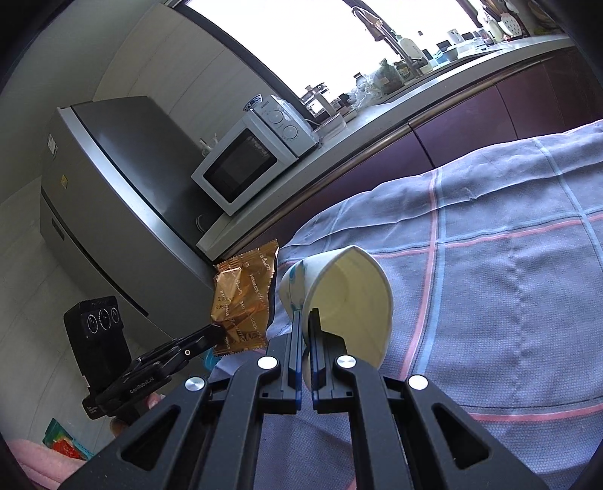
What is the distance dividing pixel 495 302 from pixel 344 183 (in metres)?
0.50

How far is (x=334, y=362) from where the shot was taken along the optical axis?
0.08 metres

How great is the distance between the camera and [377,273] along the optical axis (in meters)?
0.14

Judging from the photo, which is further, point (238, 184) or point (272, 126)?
point (238, 184)

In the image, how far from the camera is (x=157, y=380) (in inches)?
5.51

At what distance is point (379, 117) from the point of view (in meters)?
0.46

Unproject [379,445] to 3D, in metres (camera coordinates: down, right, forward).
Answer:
(0.046, 0.019, 0.041)

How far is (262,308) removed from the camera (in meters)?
0.20

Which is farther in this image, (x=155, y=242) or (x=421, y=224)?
(x=155, y=242)

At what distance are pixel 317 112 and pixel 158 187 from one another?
73.0 centimetres

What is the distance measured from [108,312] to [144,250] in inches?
23.43

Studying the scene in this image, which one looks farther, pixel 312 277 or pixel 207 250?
pixel 207 250

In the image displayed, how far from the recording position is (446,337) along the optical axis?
0.449 feet

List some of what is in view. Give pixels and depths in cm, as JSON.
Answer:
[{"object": "wrapper", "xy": [243, 302], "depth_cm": 20.3}, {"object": "grey fridge", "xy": [113, 211], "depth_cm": 58.3}]

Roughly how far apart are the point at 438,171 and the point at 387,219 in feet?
0.36

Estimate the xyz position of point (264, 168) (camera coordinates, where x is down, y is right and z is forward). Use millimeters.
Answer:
(-325, -137, 764)

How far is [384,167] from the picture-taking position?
53.0 cm

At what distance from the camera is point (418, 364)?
0.446 feet
